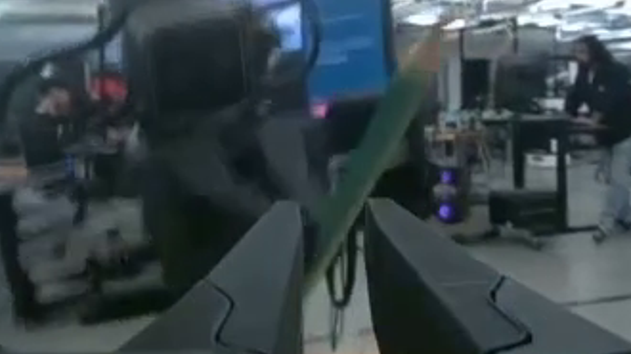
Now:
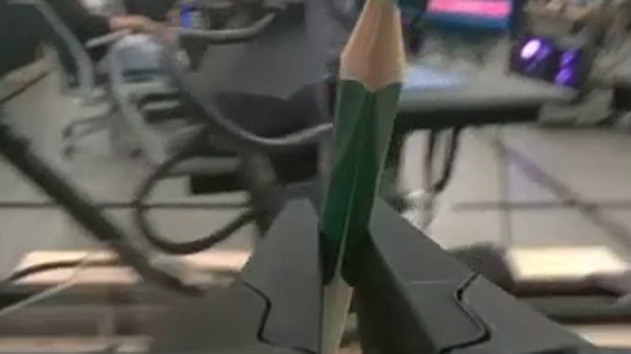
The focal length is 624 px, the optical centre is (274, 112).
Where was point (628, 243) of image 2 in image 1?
hidden
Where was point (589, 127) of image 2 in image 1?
[475, 240]
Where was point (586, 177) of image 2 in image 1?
hidden
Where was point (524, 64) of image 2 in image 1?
hidden
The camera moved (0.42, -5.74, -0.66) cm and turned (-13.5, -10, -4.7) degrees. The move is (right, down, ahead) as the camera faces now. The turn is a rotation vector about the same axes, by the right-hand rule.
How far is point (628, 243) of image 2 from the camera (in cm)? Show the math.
Match in image 1: hidden, so can't triangulate
Depth by eye ≈ 292.4 cm
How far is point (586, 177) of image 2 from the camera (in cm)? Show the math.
Match in image 1: hidden, so can't triangulate
Depth by eye ≈ 369.3 cm
